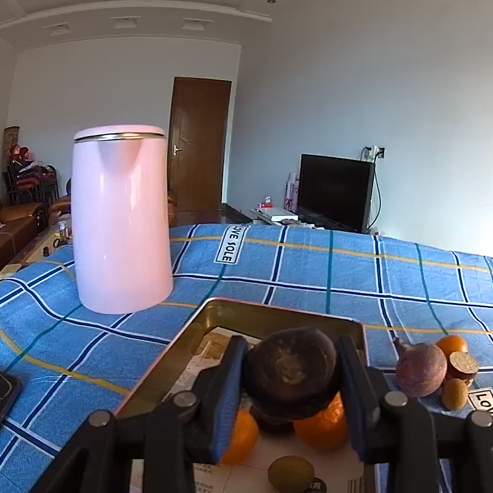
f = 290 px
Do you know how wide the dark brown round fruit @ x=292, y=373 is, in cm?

3.5 cm

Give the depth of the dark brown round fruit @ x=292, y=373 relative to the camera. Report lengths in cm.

9.8 cm

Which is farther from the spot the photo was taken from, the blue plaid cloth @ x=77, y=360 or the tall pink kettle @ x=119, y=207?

the tall pink kettle

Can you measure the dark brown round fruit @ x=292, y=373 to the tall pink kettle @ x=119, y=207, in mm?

271 mm

